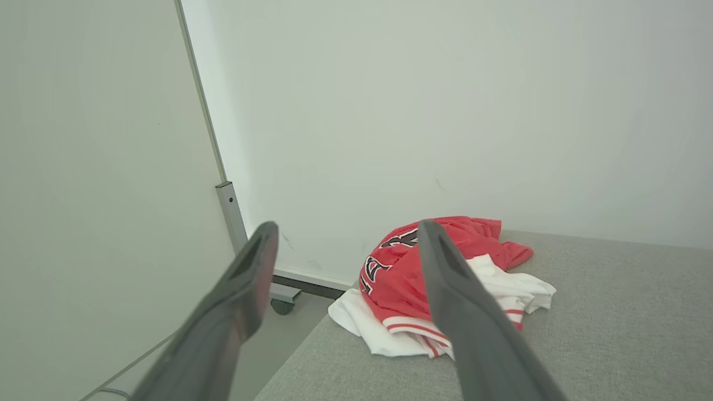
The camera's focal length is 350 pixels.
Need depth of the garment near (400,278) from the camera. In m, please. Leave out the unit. 0.355
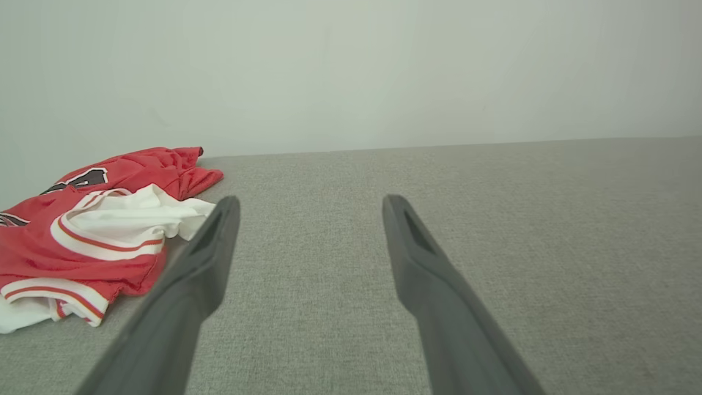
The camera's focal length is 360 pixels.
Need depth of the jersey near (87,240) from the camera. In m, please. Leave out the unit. 0.252
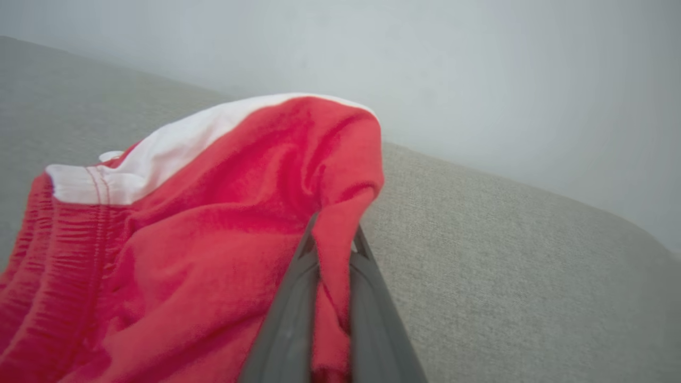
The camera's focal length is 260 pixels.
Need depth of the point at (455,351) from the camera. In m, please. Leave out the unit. 0.127
